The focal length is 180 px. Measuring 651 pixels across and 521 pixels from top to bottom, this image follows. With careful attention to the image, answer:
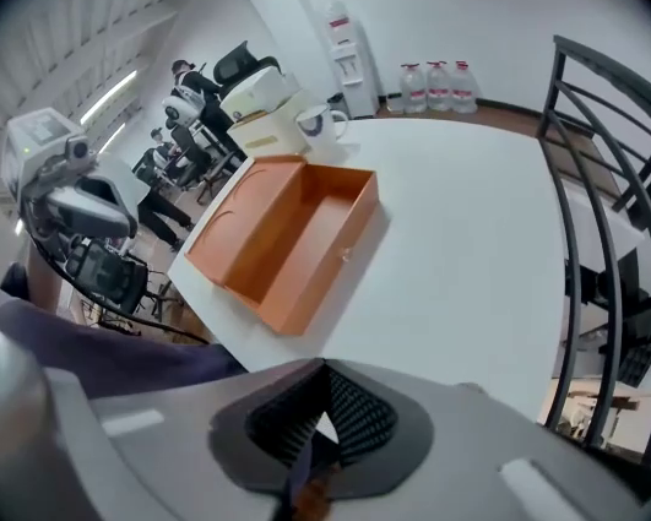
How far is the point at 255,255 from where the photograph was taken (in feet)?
0.895

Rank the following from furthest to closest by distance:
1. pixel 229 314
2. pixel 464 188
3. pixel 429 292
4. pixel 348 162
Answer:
pixel 348 162 > pixel 229 314 > pixel 464 188 > pixel 429 292

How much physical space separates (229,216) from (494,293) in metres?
0.402

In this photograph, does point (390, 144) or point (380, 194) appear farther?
point (390, 144)

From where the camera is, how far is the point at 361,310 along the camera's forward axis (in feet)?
0.722

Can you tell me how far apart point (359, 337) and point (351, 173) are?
0.230 m

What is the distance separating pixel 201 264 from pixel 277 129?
32.3cm

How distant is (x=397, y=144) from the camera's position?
1.079 ft

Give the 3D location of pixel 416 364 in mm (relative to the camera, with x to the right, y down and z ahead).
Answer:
(97, 111, 168)

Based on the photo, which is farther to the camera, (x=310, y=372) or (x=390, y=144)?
(x=390, y=144)

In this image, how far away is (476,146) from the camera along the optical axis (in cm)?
25.7

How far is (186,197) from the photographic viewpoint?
288.8 centimetres

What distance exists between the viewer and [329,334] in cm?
22.2

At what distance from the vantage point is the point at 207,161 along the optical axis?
2.296 metres

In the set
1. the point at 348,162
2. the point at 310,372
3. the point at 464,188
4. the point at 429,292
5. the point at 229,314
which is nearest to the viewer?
the point at 310,372

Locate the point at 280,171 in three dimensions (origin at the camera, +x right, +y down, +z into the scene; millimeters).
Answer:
(-79, -156, 303)

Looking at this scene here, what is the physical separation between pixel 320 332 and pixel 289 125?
419mm

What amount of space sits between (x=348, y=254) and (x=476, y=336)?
0.601 ft

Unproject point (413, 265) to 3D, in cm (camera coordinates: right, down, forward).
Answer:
(11.1, 0.5, 21.9)

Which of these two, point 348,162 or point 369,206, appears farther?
point 348,162

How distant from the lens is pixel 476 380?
0.443ft

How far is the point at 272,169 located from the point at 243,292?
221 millimetres

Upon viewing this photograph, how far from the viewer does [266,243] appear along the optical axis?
0.284m
